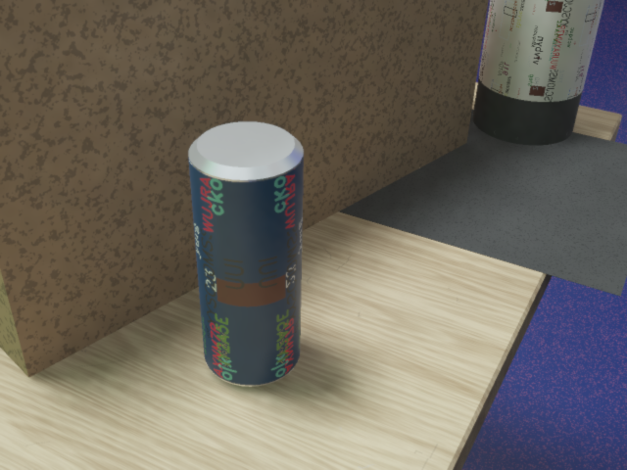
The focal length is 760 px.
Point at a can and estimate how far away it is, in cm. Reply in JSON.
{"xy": [249, 249], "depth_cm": 35.1}
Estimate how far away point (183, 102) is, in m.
0.405
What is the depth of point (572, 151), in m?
0.637
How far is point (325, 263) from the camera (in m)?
0.499
